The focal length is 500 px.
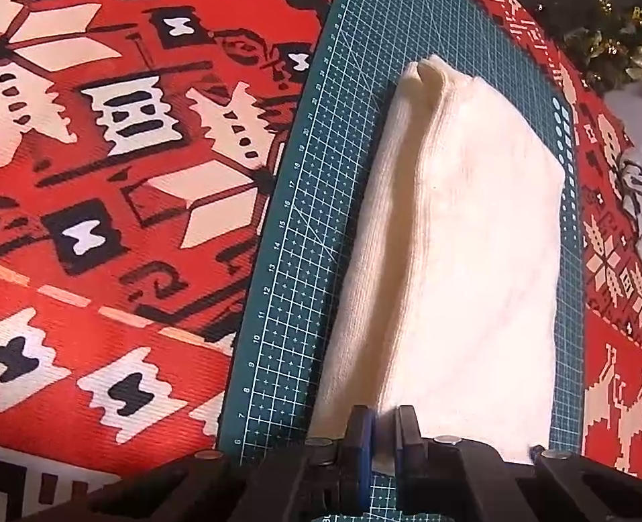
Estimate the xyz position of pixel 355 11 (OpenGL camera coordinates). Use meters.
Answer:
(0.017, 0.153, -0.278)

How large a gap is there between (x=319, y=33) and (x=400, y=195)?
0.367 feet

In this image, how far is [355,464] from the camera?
10.4cm

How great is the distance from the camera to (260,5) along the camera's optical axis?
9.23 inches

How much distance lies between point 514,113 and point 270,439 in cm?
21.2

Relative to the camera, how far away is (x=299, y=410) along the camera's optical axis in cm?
19.7

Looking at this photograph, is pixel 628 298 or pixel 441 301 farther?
pixel 628 298

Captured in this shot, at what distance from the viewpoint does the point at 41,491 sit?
0.131m

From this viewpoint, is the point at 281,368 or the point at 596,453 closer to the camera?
the point at 281,368

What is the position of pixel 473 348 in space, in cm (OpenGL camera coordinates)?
(6.4, -3.6, -19.9)

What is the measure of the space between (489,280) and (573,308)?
198 millimetres

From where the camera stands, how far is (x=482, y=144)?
235mm

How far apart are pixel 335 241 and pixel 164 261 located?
0.083m

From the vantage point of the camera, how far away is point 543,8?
5.184ft

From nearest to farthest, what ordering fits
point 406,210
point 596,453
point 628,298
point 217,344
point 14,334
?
point 14,334 → point 217,344 → point 406,210 → point 596,453 → point 628,298

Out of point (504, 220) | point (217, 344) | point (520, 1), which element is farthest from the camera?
point (520, 1)

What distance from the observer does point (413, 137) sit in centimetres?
22.8

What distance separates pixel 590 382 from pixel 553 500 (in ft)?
1.152

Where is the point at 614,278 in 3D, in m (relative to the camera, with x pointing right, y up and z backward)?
(0.300, -0.013, -0.449)

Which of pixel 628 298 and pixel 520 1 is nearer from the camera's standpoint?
pixel 628 298

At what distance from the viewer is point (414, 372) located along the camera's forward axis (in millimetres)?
178

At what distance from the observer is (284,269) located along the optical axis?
20.9 centimetres

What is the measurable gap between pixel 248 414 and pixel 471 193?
13.9 cm
